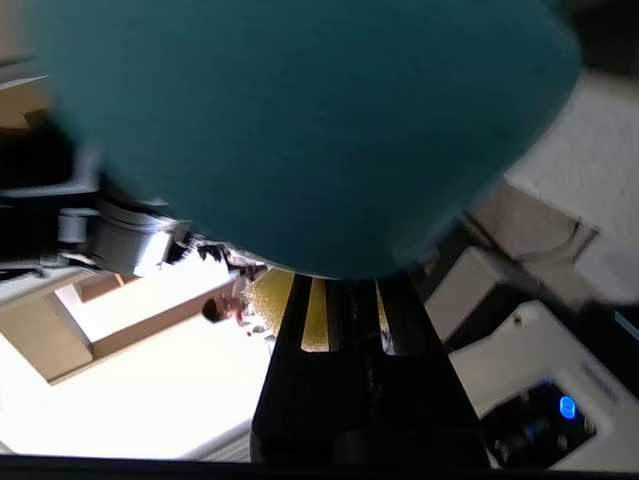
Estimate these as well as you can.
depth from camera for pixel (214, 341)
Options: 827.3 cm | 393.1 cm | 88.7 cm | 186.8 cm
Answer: 393.1 cm
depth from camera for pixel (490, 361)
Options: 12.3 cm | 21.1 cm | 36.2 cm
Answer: 36.2 cm
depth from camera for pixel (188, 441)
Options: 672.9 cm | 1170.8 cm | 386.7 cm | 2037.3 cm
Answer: 386.7 cm
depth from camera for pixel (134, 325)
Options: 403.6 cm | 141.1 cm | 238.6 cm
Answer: 403.6 cm
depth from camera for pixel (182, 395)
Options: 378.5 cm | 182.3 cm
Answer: 378.5 cm
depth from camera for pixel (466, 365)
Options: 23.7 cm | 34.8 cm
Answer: 34.8 cm
